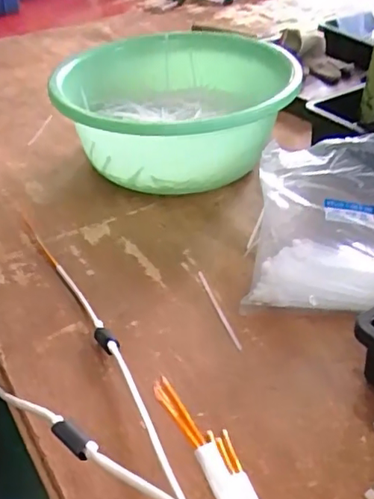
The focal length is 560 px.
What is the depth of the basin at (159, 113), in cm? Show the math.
Edge pixels: (46, 87), (301, 87)
True span ~ 34.3 cm
Span in the image = 301 - 46 = 255 px
Distance from the camera = focal length * true span / span in the image = 560 * 34.3 / 255 = 75.3 cm
